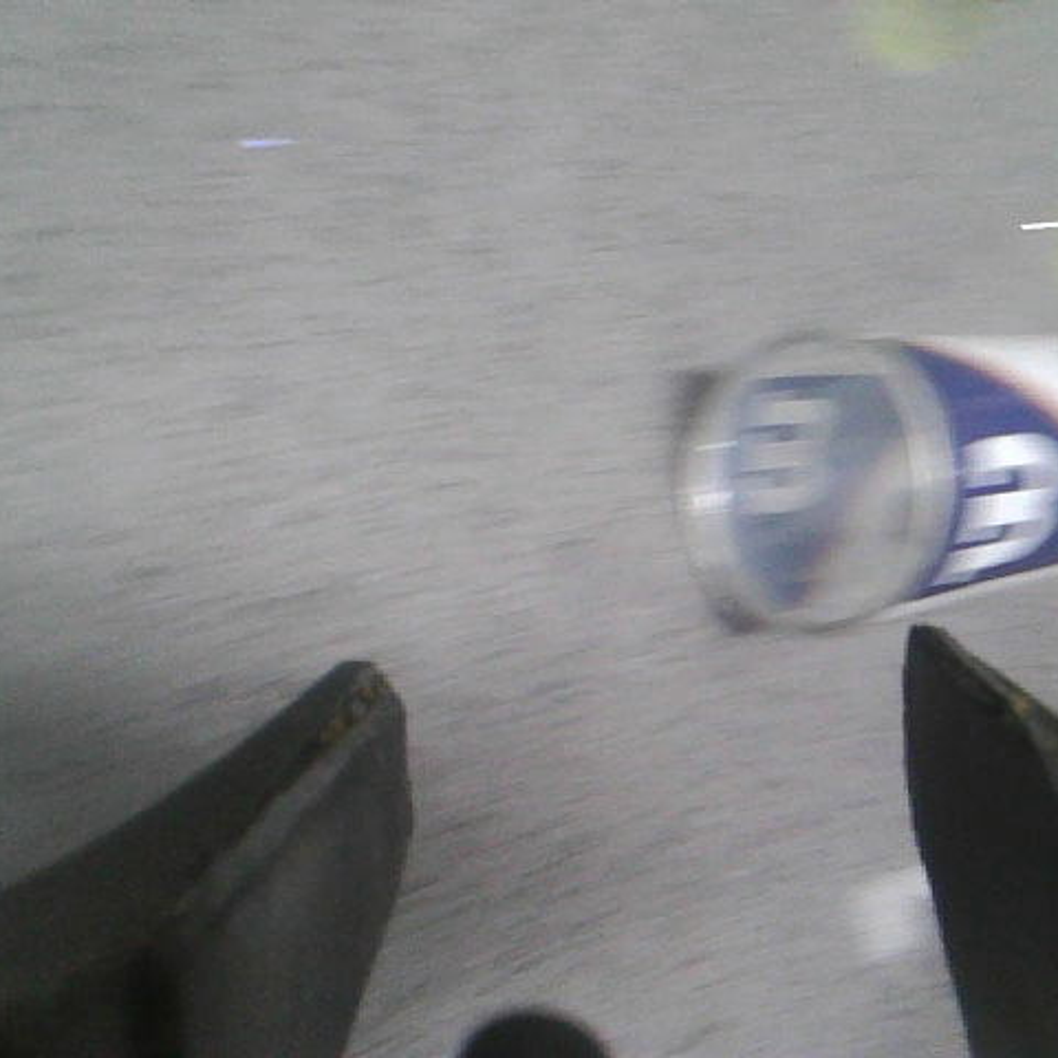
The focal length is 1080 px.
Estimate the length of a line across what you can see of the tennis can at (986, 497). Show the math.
Physical size ~ 6.2 cm
Edge pixels: (986, 338), (986, 585)
Size in the image = 585 - 338 = 247 px
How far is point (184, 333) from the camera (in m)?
0.229
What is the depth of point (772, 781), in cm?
27.2
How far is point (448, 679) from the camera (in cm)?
23.3
